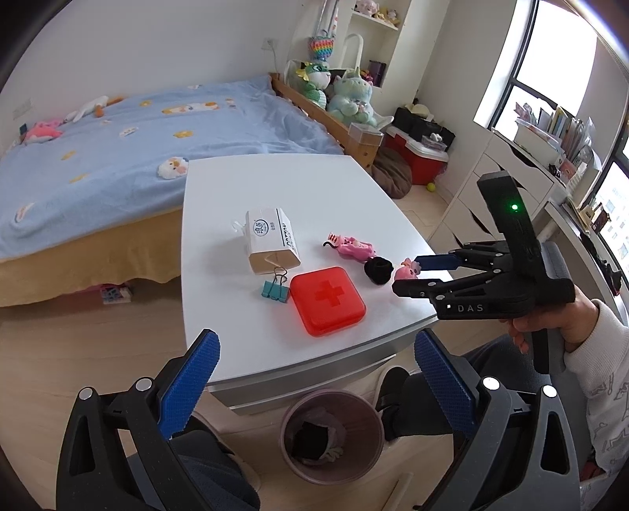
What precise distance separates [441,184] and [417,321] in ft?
5.533

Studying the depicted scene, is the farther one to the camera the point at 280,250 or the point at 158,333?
the point at 158,333

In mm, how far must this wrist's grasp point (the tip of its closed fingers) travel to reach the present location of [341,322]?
93

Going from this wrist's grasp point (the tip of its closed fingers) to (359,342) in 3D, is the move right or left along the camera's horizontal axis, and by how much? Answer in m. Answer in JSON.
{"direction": "right", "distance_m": 0.042}

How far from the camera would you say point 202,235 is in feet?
0.887

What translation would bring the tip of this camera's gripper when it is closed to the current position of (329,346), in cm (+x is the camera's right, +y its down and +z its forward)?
(1.1, 4.0, 8.8)

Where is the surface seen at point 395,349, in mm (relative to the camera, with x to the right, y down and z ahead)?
(133, 141, 381)

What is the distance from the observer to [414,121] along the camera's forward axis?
52.23 inches

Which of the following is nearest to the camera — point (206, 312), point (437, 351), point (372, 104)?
point (437, 351)

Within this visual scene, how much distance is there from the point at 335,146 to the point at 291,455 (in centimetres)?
77.6

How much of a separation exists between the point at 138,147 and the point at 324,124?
589mm

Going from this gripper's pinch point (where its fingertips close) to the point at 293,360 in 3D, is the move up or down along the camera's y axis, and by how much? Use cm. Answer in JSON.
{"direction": "down", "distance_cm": 4.8}

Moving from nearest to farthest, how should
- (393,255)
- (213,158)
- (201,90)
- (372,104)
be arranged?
(393,255), (213,158), (201,90), (372,104)

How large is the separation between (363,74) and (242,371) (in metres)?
1.728

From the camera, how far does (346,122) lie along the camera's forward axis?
107.9cm

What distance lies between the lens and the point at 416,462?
50.8cm

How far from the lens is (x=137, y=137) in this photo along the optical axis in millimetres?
569

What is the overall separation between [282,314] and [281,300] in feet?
0.047

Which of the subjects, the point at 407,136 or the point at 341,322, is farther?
the point at 407,136

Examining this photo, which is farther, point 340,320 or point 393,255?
point 393,255

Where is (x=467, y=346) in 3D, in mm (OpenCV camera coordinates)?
(621, 329, 822)

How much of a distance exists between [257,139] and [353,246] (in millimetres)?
522

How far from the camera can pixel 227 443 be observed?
472 mm

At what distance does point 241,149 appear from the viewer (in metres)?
0.500

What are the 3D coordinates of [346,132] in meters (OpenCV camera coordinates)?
(0.075, -0.342, 0.546)

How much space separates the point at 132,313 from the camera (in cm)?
61.8

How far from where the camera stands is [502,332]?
912 millimetres
